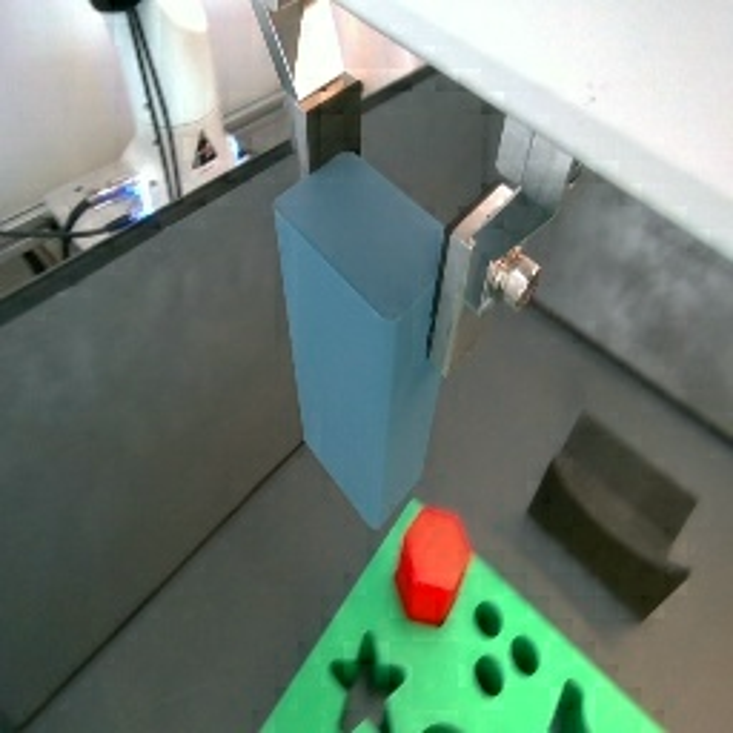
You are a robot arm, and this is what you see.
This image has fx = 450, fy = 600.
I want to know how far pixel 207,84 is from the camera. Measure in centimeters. around 55.1 centimeters
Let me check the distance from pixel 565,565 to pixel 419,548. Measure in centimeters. around 19.2 centimeters
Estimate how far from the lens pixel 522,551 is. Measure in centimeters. around 43.6 centimeters
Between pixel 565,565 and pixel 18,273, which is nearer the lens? pixel 565,565
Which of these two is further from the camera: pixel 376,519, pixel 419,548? pixel 419,548
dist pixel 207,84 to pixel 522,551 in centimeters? around 54.1 centimeters
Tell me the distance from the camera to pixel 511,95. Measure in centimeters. around 7.5 centimeters
